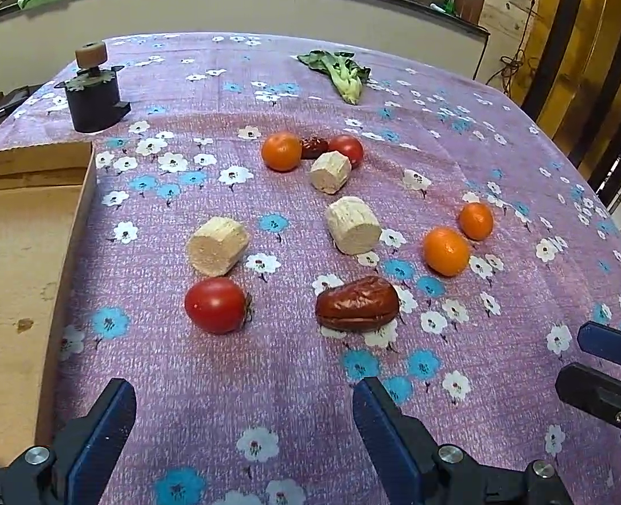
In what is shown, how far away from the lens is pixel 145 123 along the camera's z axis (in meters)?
0.313

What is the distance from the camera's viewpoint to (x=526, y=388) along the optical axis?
0.200 meters

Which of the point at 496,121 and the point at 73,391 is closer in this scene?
the point at 73,391

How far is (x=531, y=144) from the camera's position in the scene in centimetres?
52.0

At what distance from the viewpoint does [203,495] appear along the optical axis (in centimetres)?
12.6

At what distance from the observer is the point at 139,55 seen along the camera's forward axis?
18.51 inches

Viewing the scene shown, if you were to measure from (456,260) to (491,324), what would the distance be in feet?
0.177

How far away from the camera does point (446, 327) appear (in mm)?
220

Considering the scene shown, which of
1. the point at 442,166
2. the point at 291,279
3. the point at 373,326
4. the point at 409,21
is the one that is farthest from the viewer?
the point at 409,21

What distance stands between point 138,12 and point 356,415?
4.578 feet

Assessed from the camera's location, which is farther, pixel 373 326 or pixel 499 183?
pixel 499 183

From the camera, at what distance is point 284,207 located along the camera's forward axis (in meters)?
0.265

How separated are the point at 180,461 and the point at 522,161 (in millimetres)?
549

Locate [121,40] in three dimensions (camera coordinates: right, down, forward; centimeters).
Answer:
(-33.5, -42.6, 52.4)

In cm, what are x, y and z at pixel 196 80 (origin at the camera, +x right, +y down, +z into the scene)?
(-14.0, -23.3, 41.3)

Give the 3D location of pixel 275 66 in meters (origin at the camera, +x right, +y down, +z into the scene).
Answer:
(-0.041, -0.283, 0.484)

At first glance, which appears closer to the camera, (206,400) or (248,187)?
(206,400)

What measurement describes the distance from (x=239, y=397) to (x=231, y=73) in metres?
0.429

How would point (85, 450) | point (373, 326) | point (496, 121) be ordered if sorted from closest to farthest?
point (85, 450)
point (373, 326)
point (496, 121)

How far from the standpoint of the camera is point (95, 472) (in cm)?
6.3

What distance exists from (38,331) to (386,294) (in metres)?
0.201

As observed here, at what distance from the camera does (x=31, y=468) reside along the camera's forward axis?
4.9 cm

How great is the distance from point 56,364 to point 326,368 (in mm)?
144
